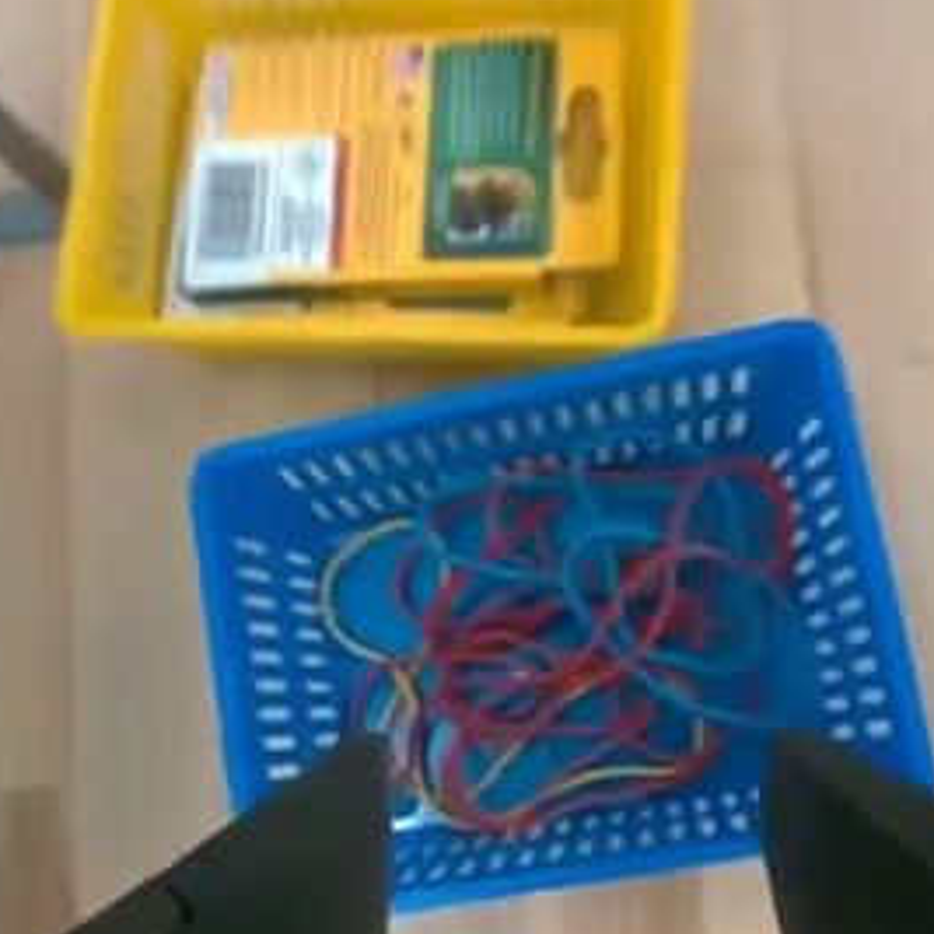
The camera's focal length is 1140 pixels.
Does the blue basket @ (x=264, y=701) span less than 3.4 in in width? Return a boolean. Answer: False
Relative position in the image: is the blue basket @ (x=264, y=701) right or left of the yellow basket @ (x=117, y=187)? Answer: right
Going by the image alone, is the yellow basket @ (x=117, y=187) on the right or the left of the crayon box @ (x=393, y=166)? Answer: left
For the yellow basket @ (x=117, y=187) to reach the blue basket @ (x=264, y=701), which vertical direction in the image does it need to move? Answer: down
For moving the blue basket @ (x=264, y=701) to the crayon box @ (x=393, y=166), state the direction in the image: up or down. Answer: up
